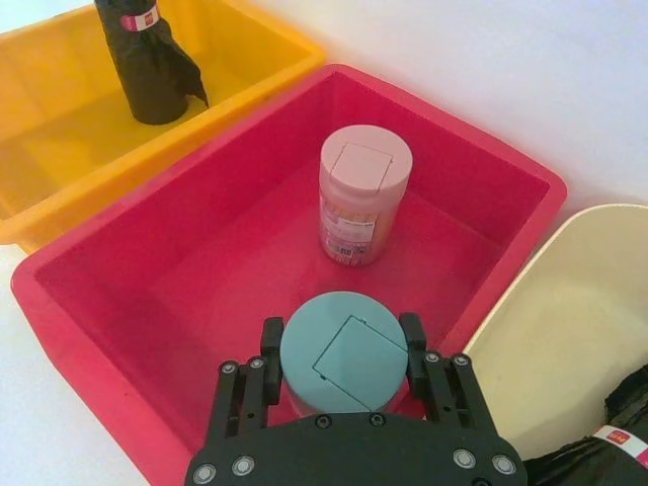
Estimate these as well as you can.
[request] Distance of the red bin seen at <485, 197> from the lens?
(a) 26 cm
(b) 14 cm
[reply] (a) 26 cm
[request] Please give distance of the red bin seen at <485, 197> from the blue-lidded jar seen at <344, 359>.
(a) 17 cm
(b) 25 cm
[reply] (a) 17 cm
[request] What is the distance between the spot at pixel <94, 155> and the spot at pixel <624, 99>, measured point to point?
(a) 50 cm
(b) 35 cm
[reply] (b) 35 cm
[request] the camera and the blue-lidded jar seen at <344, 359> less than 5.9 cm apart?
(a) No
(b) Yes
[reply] (a) No
